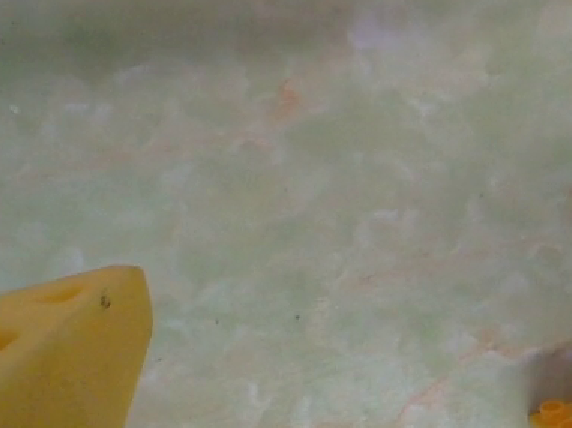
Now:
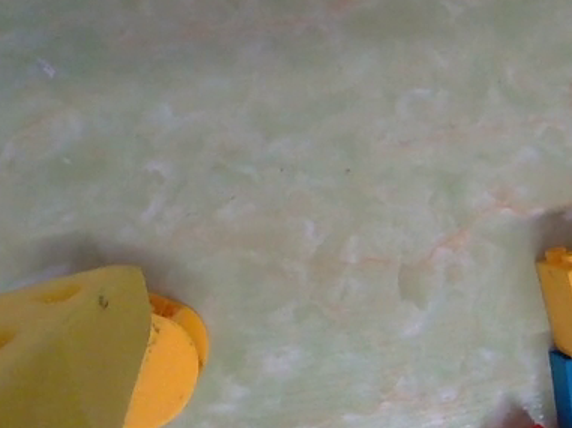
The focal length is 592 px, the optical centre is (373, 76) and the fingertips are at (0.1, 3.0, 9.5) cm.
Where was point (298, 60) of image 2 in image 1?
[233, 185]
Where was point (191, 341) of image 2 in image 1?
out of view
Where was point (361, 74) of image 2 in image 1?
[311, 197]
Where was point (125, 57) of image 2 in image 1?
[24, 195]
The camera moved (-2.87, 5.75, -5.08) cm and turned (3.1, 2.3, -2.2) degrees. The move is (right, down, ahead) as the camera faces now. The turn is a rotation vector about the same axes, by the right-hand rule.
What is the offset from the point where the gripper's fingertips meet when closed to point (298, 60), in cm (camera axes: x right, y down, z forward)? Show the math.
Same point in image 1: (233, 185)
Lens distortion: small
With the camera's turn undone = (233, 185) rotated by (-3.1, -2.3, 2.2) degrees = (201, 214)
Parallax in y = 214 − 60 = 154 px
Pixels from centre = 214 − 76 = 138 px
Depth = (focal length × move down − pixels from centre × move ahead) / parallax = (592 × 5.75 − 138 × (-5.08)) / 154 = (3404 − (-701.04)) / 154 = 4105.04 / 154 = 26.7 cm
Right of the camera = (x − centre x) × depth / focal length = (298 − 373) × 26.7 / 592 = -3.4 cm
Down from the camera = (y − centre y) × depth / focal length = (60 − 76) × 26.7 / 592 = -0.7 cm
From the fingertips = (right, down, depth) − fingertips = (-3.4, -0.7, 26.7) − (0.1, 3.0, 9.5) = (-3.5, -3.7, 17.2) cm
Between the fingers? no
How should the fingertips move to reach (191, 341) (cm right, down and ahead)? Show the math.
Same point in image 1: out of view, so can't triangulate
Depth ≈ 21.0 cm
Right of the camera = (x − centre x) × depth / focal length = (191 − 373) × 21.0 / 592 = -6.5 cm
Down from the camera = (y − centre y) × depth / focal length = (341 − 76) × 21.0 / 592 = 9.4 cm
From the fingertips = (right, down, depth) − fingertips = (-6.5, 9.4, 21.0) − (0.1, 3.0, 9.5) = (-6.6, 6.4, 11.5) cm
Between the fingers? no
